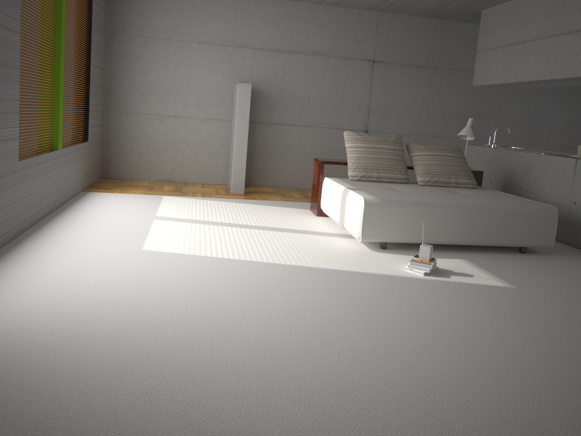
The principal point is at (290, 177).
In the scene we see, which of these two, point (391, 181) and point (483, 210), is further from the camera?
point (391, 181)

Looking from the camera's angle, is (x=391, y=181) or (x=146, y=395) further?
(x=391, y=181)

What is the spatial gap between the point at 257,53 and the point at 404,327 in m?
6.19

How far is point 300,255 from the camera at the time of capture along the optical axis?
4540 mm

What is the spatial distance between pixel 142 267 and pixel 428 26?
696 cm

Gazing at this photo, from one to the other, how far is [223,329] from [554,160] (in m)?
5.06

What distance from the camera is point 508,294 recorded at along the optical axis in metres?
3.90

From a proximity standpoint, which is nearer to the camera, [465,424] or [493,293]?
[465,424]

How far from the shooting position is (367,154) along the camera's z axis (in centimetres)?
619

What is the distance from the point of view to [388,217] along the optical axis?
487 cm

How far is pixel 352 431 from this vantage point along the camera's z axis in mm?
2012

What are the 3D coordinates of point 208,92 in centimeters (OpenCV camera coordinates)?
(-136, -141, 830)

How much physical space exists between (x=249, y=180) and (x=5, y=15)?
516cm

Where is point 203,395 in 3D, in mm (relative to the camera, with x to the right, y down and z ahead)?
(-376, 946, 2182)

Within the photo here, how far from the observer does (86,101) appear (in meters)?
7.82

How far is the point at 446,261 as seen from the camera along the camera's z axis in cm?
471

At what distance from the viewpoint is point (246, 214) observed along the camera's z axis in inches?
242

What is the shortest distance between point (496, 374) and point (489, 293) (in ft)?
4.56

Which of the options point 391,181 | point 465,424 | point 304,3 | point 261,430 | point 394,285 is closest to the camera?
point 261,430

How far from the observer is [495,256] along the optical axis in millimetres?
5076

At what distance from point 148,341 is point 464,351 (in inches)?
68.6

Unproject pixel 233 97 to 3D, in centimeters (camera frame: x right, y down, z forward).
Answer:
(-95, -135, 839)

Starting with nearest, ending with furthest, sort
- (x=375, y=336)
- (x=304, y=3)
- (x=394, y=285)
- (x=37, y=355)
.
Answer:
(x=37, y=355)
(x=375, y=336)
(x=394, y=285)
(x=304, y=3)
